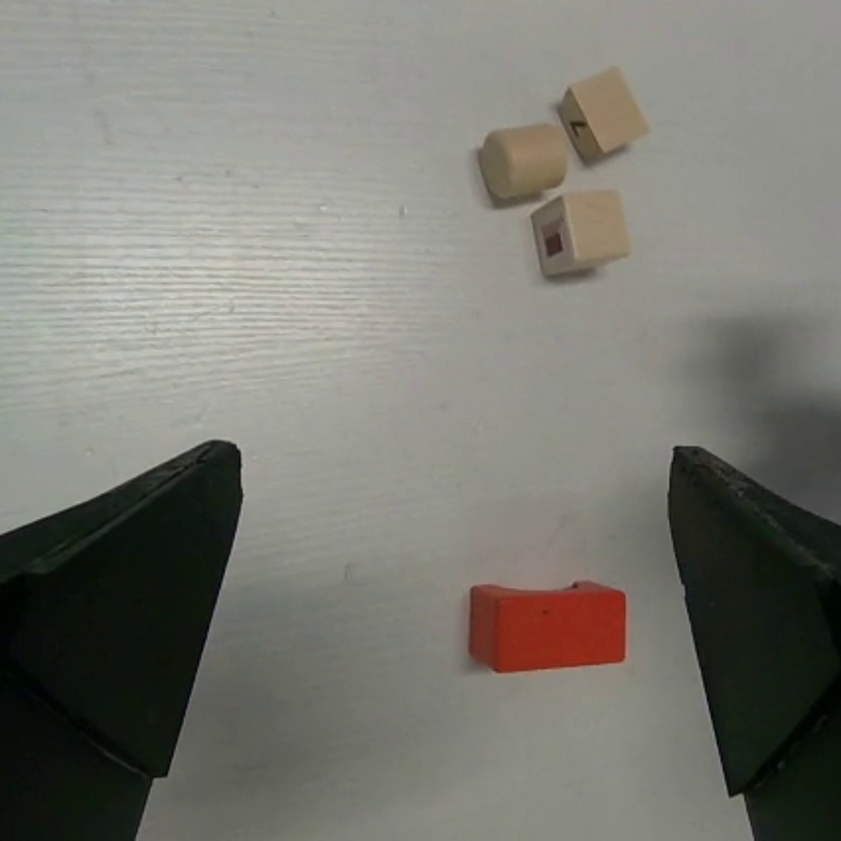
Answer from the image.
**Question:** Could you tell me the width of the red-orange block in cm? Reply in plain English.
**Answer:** About 3.1 centimetres, judging by the image.

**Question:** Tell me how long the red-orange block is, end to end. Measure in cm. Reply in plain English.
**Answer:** 6.6 centimetres, roughly.

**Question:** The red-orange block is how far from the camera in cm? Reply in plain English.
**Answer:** The red-orange block sits about 31.3 centimetres away.

